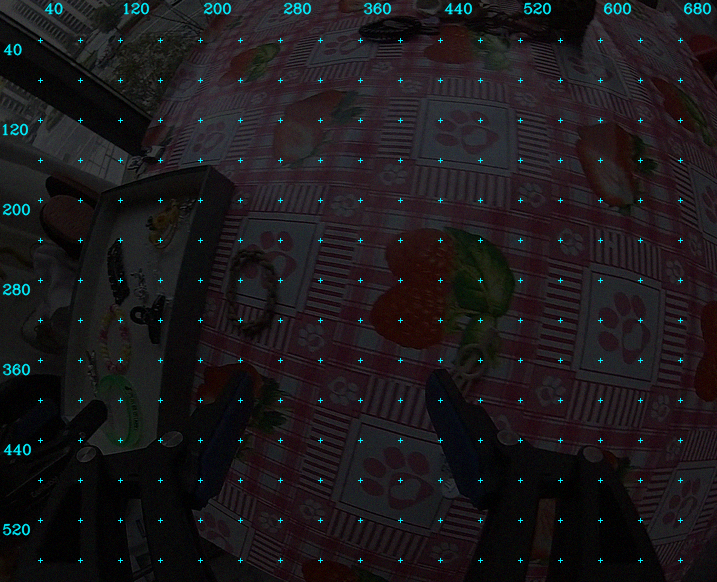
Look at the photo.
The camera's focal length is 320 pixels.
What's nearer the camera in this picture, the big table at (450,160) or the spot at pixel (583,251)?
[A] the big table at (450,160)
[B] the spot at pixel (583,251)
B
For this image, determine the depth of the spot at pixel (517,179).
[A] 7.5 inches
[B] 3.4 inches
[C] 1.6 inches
A
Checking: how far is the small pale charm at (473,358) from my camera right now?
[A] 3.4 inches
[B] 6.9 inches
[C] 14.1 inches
B
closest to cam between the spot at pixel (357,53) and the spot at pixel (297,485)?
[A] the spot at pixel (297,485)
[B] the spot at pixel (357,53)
A
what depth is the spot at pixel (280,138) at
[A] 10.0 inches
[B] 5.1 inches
A
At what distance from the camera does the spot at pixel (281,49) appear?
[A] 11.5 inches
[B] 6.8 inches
A
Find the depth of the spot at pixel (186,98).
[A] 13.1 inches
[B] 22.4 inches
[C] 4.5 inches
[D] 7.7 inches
A
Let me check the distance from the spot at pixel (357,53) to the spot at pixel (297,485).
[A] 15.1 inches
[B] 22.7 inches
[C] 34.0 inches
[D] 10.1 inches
A
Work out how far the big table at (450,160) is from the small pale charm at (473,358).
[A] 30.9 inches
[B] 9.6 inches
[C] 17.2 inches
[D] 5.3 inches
D
